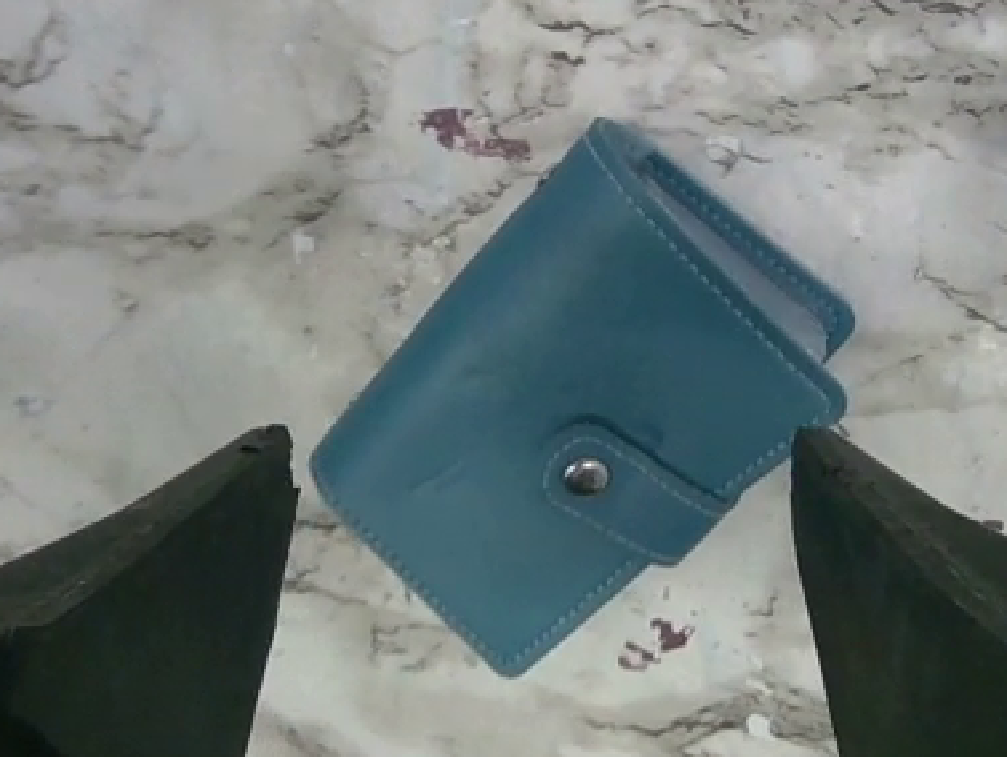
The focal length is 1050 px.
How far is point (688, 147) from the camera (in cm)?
22.3
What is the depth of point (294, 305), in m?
0.253
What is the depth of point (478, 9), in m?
0.223
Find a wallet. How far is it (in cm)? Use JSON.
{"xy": [611, 371], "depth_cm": 21.3}
